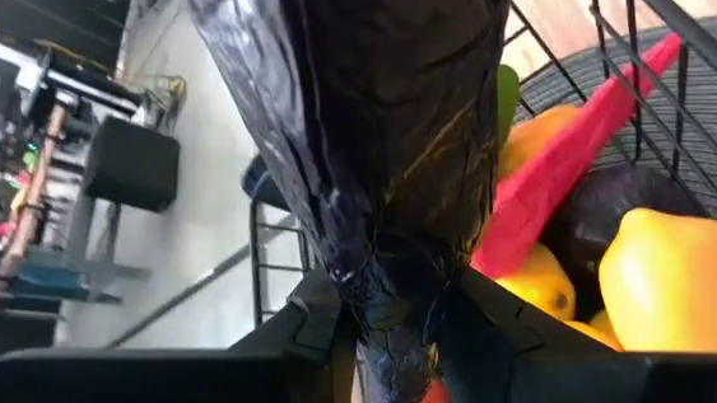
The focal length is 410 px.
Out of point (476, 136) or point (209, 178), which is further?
point (209, 178)

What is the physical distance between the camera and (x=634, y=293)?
5.33 inches

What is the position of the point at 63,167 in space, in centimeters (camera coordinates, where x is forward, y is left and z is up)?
(318.0, 228.2, 26.6)

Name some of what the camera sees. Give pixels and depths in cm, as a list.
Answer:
- red chili [578, 144]: 17.5 cm

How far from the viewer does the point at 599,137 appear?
0.177 metres

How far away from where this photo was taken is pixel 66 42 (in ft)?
13.057

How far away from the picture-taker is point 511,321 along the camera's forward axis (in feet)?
0.223

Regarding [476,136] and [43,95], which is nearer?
[476,136]

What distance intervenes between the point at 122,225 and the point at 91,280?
0.652 meters

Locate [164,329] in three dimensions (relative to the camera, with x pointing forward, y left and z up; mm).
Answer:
(2609, 1222, -812)

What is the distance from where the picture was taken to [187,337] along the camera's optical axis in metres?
2.361

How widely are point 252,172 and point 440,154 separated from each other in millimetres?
405

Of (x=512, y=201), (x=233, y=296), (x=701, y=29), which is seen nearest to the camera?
(x=701, y=29)

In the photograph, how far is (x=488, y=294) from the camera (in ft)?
0.257

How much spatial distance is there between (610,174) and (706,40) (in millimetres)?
78

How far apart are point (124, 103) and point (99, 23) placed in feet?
3.698

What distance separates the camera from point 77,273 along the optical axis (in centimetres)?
294.1

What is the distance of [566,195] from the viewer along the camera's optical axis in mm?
184
